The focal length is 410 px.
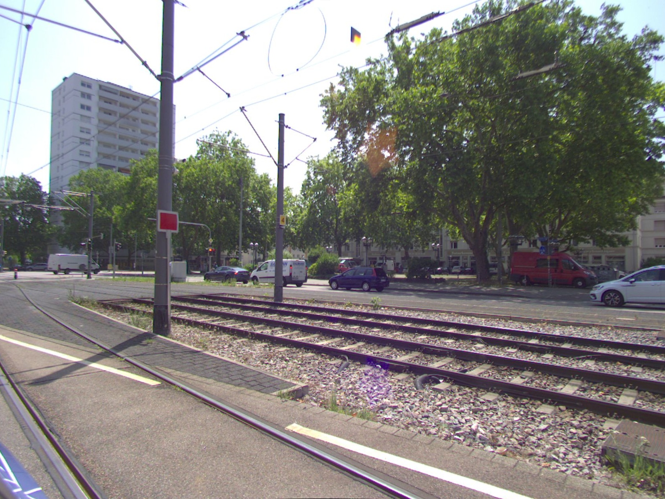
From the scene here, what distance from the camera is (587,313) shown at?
1206 centimetres

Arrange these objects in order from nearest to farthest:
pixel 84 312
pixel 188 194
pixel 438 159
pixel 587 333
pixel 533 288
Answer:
pixel 587 333 < pixel 84 312 < pixel 438 159 < pixel 533 288 < pixel 188 194

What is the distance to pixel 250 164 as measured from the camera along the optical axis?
202 feet

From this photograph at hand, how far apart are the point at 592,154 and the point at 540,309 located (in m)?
29.5

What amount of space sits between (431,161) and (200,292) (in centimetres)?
1526

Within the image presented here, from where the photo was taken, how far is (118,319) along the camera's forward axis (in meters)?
11.1

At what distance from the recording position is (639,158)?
30.5m

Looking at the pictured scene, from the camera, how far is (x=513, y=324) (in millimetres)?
10835

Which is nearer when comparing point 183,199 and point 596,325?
point 596,325

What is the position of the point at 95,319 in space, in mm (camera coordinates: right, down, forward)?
(-5781, 1652, 10032)

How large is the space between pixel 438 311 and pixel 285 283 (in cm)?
1719

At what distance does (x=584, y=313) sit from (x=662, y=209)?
7843cm

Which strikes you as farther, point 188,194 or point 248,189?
point 248,189

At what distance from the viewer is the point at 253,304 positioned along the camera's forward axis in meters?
15.8

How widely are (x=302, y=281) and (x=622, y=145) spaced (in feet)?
84.4

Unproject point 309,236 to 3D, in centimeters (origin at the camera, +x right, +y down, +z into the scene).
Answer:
(-458, -233, 7937)

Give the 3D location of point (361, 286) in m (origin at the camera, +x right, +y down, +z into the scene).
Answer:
(1.72, 2.18, 24.87)

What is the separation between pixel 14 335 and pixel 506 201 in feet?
106

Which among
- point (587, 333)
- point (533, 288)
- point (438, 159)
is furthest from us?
point (533, 288)

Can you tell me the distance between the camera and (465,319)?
38.4 feet

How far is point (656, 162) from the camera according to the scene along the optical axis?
102ft

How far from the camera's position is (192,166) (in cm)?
6100

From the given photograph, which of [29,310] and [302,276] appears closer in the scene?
[29,310]
